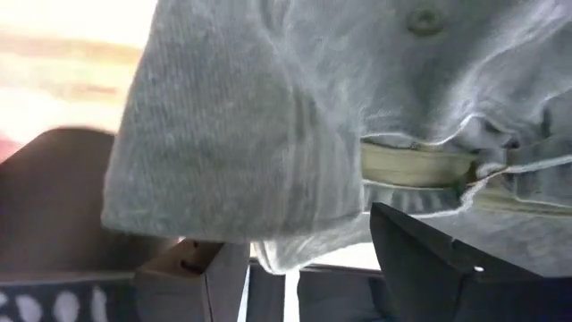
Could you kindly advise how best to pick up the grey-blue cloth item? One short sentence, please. Please grip a thick fold of it gently and lift slowly so that the cloth doesn't snag or tear.
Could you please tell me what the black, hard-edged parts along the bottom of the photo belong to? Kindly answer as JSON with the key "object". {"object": "gripper"}
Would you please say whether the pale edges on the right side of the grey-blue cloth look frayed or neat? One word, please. Frayed
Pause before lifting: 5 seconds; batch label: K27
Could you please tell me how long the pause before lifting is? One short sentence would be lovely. The pause before lifting is 5 seconds.
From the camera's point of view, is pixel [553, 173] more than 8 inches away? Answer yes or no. No
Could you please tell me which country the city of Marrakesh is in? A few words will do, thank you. It is in Morocco
